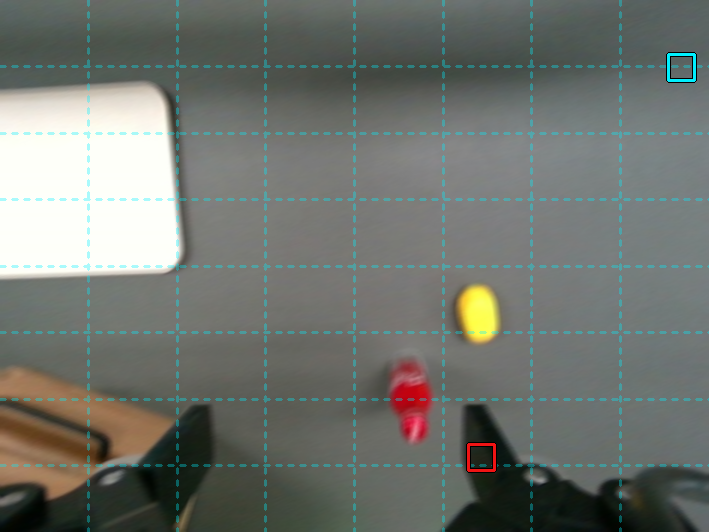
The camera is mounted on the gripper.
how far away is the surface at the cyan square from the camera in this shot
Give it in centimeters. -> 57.2 cm.
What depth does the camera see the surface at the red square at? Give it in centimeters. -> 11.6 cm.
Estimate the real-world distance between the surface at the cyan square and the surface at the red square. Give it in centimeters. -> 68.7 cm.
